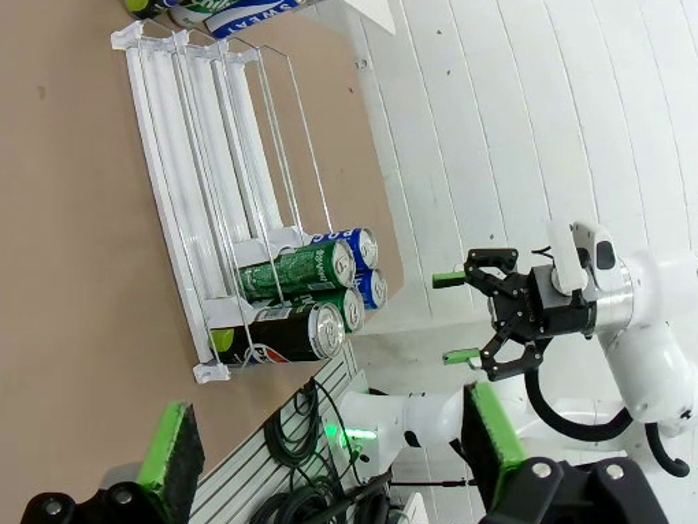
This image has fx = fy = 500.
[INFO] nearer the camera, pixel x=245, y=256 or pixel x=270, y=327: pixel x=270, y=327
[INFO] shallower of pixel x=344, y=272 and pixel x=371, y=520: pixel x=344, y=272
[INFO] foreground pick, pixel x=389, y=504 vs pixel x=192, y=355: pixel x=192, y=355
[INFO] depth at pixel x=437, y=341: 2.158 m
